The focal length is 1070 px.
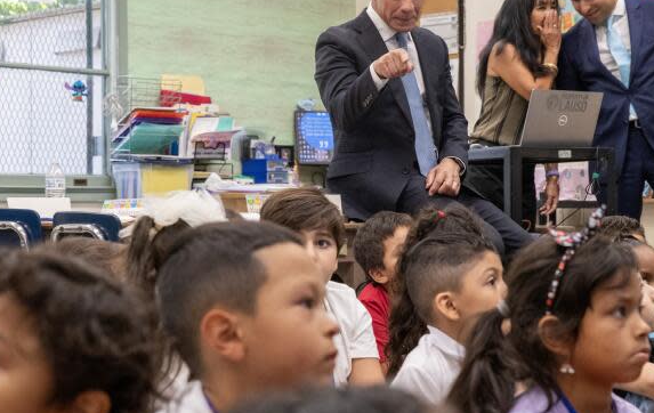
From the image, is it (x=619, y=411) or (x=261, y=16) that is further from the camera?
(x=261, y=16)

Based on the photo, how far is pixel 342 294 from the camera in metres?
2.52

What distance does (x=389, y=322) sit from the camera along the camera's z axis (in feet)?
8.46

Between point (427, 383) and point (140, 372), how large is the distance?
1108 millimetres

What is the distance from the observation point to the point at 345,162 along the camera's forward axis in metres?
3.58

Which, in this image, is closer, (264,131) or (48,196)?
(48,196)

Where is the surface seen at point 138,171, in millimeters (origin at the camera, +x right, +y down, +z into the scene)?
(-1069, -197, 6084)

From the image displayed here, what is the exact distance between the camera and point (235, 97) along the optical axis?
22.6ft

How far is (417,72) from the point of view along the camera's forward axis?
12.2 feet

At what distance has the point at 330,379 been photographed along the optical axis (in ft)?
5.21

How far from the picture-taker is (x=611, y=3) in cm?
419

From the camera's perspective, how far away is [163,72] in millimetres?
6630

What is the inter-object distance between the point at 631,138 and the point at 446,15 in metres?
2.63

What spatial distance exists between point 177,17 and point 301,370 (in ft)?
18.4

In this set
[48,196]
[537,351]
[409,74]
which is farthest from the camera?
[48,196]

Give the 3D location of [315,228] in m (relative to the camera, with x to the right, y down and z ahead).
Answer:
(-0.03, 0.05, 2.59)

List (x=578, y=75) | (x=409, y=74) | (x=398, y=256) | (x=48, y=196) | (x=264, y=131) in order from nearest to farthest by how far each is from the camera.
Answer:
(x=398, y=256) < (x=409, y=74) < (x=578, y=75) < (x=48, y=196) < (x=264, y=131)

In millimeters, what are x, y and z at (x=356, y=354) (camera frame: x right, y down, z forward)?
(69, 342, 2466)

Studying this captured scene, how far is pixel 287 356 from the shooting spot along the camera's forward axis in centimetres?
139

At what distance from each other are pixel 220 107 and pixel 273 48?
0.61m

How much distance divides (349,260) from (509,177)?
0.92m

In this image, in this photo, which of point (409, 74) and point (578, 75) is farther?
point (578, 75)

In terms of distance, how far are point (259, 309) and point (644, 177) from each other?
3.12 meters
